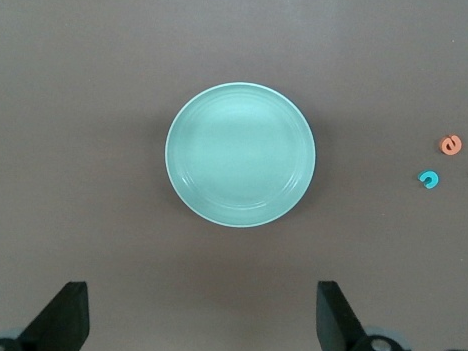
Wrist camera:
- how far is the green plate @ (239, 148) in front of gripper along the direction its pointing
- The green plate @ (239, 148): 368mm.
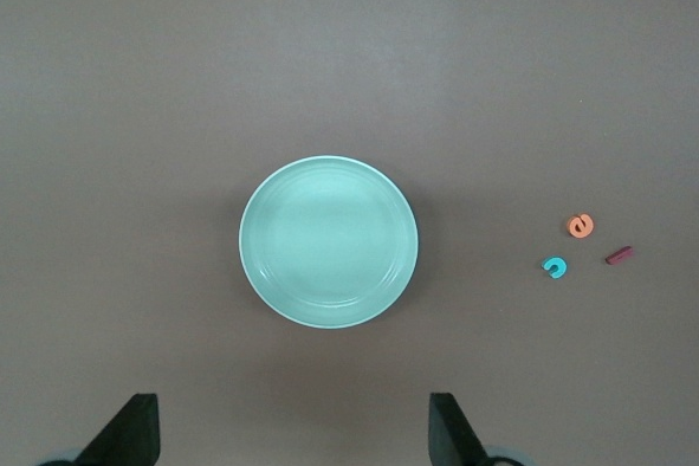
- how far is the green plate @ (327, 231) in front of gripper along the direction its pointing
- The green plate @ (327, 231): 363mm.
